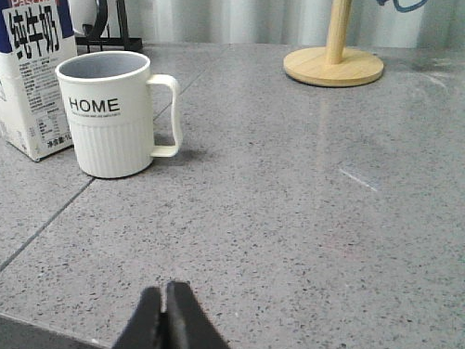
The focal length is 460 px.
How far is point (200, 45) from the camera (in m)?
0.775
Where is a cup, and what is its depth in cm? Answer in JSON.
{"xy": [105, 84], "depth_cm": 36.9}
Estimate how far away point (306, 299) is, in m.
0.286
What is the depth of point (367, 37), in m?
0.741
